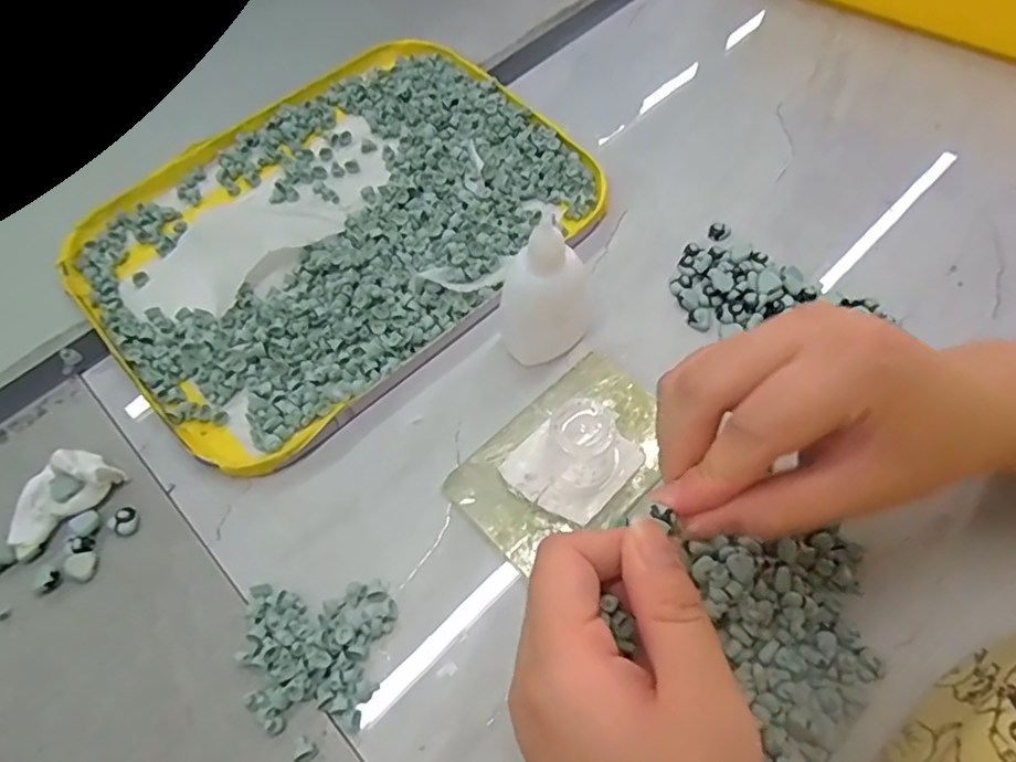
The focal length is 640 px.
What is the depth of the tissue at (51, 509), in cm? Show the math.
Edge pixels: (6, 544), (105, 461)
Physical span ≈ 5.9 cm
Span in the image = √((105 − 6)² + (544 − 461)²) = 129 px
Distance from the camera = focal length × physical span ÷ span in the image = 640 × 5.9 ÷ 129 = 29.3 cm
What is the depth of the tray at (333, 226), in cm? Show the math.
Edge pixels: (126, 372), (535, 113)
Physical span ≈ 27.9 cm
Span in the image = √((535 − 126)² + (372 − 113)²) = 484 px
Distance from the camera = focal length × physical span ÷ span in the image = 640 × 27.9 ÷ 484 = 36.9 cm
